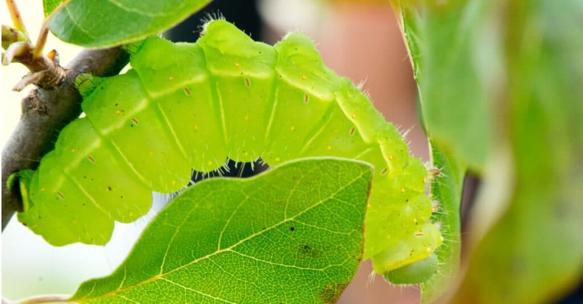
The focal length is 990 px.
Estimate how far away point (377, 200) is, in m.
0.192
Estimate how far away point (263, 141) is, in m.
0.190
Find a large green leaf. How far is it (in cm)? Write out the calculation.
Position in the image: (250, 240)
Endpoints: (73, 296), (365, 207)
Apparent size = sqrt((365 - 73)^2 + (296 - 207)^2) = 305 px
True size ≈ 4.6 cm
Depth = focal length * true size / apparent size = 990 * 4.6 / 305 = 14.9 cm
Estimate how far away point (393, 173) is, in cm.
19.2
